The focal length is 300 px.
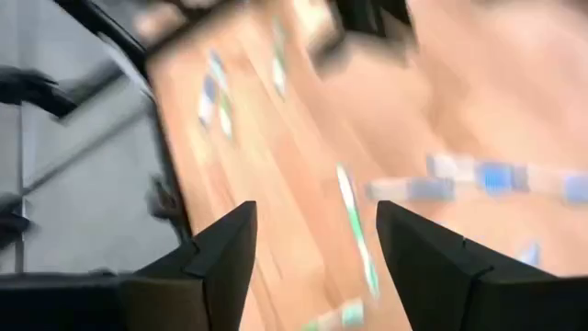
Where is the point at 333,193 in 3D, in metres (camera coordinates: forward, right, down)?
(0.462, 0.063, 0.048)

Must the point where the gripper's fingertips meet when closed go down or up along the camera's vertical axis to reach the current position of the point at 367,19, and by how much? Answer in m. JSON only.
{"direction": "up", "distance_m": 0.175}

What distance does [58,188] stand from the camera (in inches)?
76.58

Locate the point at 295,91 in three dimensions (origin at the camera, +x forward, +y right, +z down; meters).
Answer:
(0.563, 0.006, -0.134)

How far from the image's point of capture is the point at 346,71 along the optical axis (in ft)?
1.768

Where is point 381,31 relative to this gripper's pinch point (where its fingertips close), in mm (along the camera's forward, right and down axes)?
(233, 93, -169)

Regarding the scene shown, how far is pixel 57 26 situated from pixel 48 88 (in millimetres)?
2961

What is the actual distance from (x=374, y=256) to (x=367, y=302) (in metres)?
0.061

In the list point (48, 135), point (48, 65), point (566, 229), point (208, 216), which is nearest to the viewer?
point (566, 229)

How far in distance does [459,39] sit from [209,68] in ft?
1.631

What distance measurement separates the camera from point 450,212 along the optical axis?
39.5cm

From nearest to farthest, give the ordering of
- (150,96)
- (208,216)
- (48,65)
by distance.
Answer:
(208,216)
(150,96)
(48,65)

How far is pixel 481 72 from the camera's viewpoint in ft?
1.480

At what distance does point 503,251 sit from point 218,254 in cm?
41.1

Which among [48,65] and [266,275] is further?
[48,65]

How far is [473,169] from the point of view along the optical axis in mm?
405

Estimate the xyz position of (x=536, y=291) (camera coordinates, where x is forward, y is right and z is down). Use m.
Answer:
(0.047, 0.039, 0.020)

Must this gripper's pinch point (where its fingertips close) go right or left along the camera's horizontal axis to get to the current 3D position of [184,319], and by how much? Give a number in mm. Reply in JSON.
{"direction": "left", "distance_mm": 28}

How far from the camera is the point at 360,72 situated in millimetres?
528

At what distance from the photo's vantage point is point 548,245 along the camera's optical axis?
347mm

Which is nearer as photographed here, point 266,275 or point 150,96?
point 266,275

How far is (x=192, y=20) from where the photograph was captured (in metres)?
0.734

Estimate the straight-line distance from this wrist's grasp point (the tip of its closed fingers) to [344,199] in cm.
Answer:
35.2

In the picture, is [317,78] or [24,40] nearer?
[317,78]

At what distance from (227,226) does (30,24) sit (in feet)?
13.979

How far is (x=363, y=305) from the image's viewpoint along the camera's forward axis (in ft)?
1.282

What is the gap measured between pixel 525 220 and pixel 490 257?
38.8 cm
